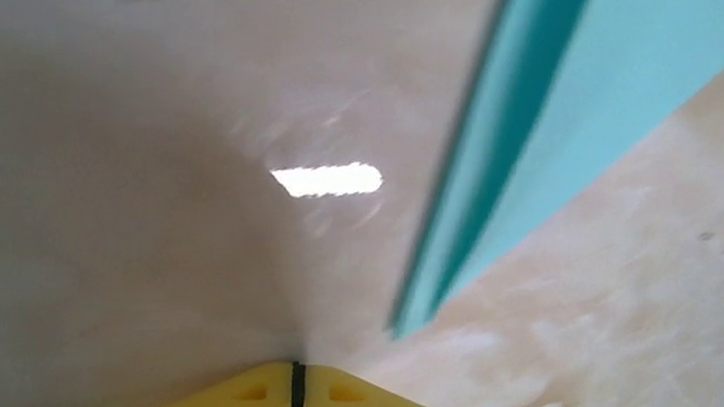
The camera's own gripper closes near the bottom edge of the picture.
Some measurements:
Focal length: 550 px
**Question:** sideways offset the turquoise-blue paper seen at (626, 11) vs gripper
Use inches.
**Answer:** Right: 2.1 in

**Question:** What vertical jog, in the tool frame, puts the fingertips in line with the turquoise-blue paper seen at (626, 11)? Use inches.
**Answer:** Up: 2.3 in

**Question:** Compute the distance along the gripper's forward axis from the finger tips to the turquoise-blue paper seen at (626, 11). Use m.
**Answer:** 0.023 m

